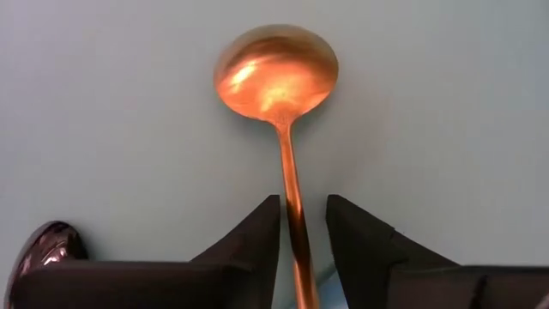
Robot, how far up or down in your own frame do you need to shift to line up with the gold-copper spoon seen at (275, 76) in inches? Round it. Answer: up by 2
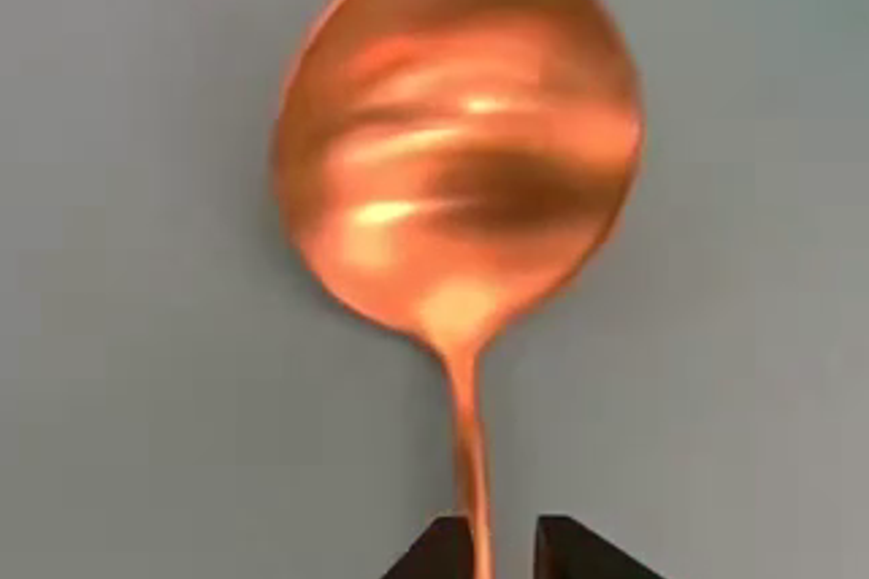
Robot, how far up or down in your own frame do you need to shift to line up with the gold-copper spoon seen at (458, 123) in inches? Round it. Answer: up by 2
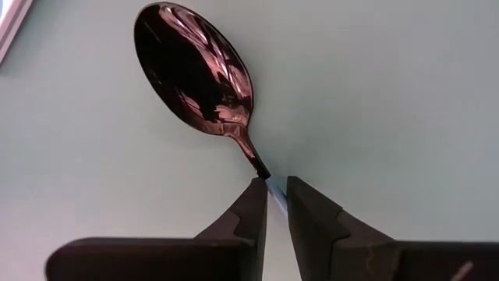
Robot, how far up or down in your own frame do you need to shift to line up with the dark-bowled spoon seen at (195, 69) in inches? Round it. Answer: up by 2
